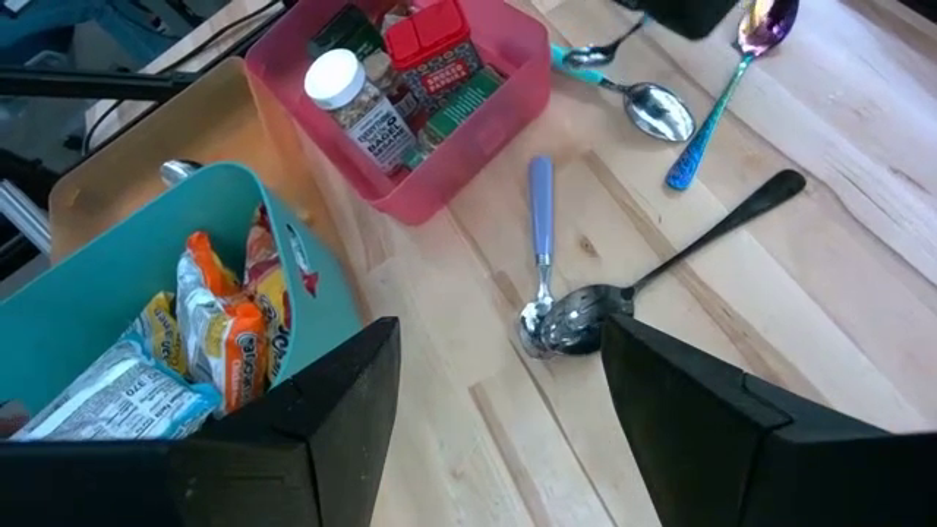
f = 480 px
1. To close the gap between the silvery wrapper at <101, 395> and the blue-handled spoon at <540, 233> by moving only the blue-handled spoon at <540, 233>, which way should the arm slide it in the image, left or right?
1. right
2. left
2
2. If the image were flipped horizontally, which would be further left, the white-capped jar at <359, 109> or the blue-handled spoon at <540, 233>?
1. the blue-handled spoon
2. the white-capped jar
1
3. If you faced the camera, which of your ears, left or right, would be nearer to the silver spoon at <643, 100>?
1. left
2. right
1
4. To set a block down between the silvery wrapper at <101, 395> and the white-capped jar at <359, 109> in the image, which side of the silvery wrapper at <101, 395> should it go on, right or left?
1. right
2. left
1
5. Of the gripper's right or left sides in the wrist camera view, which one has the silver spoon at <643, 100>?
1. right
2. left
1
